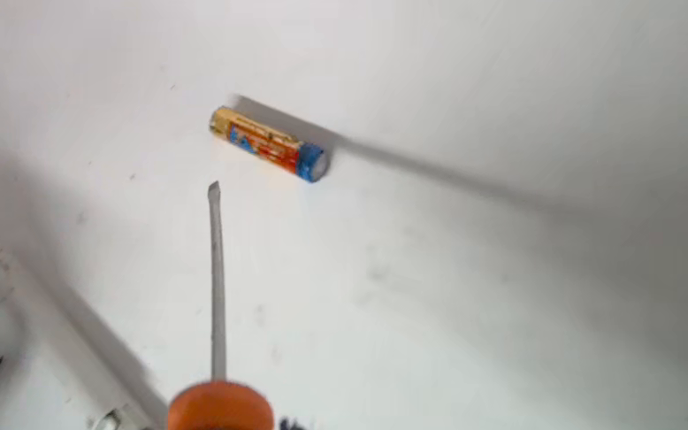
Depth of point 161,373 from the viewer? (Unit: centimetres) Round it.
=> about 20 cm
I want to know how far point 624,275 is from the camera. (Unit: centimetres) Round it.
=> about 15 cm
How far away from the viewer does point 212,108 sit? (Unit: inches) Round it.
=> about 8 in
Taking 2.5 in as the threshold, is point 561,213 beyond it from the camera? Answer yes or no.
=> yes
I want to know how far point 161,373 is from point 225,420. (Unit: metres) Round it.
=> about 0.11 m
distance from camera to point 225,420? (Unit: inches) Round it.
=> about 4 in
